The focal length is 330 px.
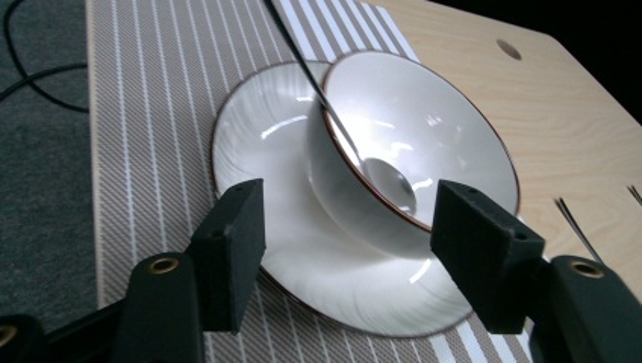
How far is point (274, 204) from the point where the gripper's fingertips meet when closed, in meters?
0.080

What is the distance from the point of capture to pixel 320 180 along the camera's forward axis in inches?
5.64

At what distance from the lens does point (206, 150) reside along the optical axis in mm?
195

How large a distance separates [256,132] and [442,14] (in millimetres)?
419

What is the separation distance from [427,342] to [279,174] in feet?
0.418

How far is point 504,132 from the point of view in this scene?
35.8 cm

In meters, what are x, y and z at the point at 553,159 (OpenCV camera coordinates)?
(0.264, -0.025, 0.371)

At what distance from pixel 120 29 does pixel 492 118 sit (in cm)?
35.8

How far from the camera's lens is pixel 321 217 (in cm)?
19.2

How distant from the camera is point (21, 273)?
2.131 feet

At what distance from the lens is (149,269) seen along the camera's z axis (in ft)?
0.206

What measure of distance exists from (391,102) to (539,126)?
0.313 metres

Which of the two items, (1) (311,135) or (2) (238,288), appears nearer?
(2) (238,288)

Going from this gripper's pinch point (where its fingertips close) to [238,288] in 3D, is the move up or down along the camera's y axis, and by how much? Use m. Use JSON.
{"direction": "down", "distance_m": 0.017}

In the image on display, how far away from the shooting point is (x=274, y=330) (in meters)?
0.155

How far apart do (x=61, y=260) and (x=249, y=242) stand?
81.4 centimetres

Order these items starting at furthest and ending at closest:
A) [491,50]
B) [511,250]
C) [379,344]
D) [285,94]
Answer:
[491,50] → [285,94] → [379,344] → [511,250]

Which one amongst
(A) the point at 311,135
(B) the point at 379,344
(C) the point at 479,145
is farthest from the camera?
(C) the point at 479,145

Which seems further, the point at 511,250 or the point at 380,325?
the point at 380,325

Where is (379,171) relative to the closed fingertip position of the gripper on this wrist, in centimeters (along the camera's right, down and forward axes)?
(2.3, -1.3, 7.1)

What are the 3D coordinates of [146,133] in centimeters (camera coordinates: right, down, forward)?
(-9.9, -2.7, 18.5)

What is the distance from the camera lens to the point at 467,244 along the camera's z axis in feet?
0.275

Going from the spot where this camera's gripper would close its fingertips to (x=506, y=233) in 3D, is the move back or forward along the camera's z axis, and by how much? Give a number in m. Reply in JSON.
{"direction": "back", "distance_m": 0.043}

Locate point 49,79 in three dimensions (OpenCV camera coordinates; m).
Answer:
(-0.743, -0.280, 0.891)

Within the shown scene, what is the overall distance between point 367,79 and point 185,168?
0.112 metres

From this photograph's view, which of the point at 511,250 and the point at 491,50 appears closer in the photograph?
the point at 511,250

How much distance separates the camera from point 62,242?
703 millimetres
